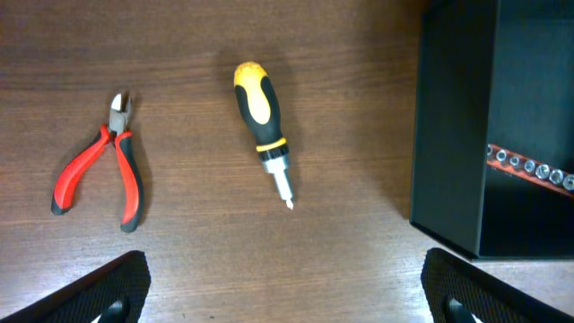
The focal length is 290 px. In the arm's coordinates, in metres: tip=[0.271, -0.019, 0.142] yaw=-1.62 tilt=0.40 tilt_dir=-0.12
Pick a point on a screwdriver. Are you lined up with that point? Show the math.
Screwdriver: at (256, 95)
Where the gripper would land: (280, 193)
Error right in the picture ≈ -0.019 m
Error up in the picture ≈ 0.075 m
Picture right, in the arm's axes = (cos(yaw), sin(yaw)) = (cos(-1.62), sin(-1.62)) = (-0.049, -0.999)
Picture up, in the arm's axes = (-sin(yaw), cos(yaw)) = (0.999, -0.049)
Move = error right * picture right + error up * picture up = -0.019 * (-0.049, -0.999) + 0.075 * (0.999, -0.049) = (0.076, 0.015) m
New position = tip + move = (0.271, -0.019) + (0.076, 0.015) = (0.347, -0.004) m
Length of the move = sqrt(0.076^2 + 0.015^2) = 0.077 m
Lined up (within 0.02 m)? 0.077 >= 0.02, so no
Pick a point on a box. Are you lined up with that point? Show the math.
Box: at (505, 112)
Where the gripper would land: (280, 193)
Error right in the picture ≈ 0.196 m
Error up in the picture ≈ 0.071 m
Picture right, in the arm's axes = (cos(yaw), sin(yaw)) = (cos(-1.62), sin(-1.62)) = (-0.049, -0.999)
Picture up, in the arm's axes = (-sin(yaw), cos(yaw)) = (0.999, -0.049)
Move = error right * picture right + error up * picture up = 0.196 * (-0.049, -0.999) + 0.071 * (0.999, -0.049) = (0.061, -0.199) m
New position = tip + move = (0.271, -0.019) + (0.061, -0.199) = (0.332, -0.218) m
Length of the move = sqrt(0.061^2 + (-0.199)^2) = 0.208 m
Lined up (within 0.02 m)? 0.208 >= 0.02, so no
